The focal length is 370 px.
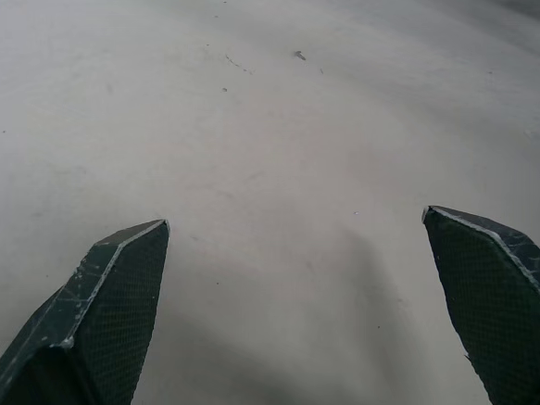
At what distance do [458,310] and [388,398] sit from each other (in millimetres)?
31

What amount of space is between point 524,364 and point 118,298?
0.07 meters

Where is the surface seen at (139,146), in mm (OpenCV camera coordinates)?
(-50, -21, 139)

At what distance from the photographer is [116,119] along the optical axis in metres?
0.15

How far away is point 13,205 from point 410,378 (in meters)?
0.13

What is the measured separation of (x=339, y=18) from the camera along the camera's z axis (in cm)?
22.3

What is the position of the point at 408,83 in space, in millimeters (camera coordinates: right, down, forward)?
(71, -60, 187)

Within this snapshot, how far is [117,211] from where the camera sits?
119 millimetres

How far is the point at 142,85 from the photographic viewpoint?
0.16 metres

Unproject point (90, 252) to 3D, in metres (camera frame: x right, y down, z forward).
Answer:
(-0.035, 0.010, 0.070)

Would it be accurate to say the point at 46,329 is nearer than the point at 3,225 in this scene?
Yes

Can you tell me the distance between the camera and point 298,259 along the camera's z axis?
4.62 inches

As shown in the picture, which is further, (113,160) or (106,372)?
(113,160)

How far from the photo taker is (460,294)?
0.274ft

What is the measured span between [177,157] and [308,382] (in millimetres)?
90

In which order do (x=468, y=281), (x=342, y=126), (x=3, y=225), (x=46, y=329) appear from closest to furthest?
(x=46, y=329)
(x=468, y=281)
(x=3, y=225)
(x=342, y=126)

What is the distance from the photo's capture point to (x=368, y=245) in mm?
124

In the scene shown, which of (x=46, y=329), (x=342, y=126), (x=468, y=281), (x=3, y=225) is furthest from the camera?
(x=342, y=126)

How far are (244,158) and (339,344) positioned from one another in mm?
75

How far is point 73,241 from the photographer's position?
0.11 meters

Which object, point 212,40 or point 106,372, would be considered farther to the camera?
point 212,40

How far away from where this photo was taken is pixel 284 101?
0.545ft

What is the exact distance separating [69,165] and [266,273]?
0.08m
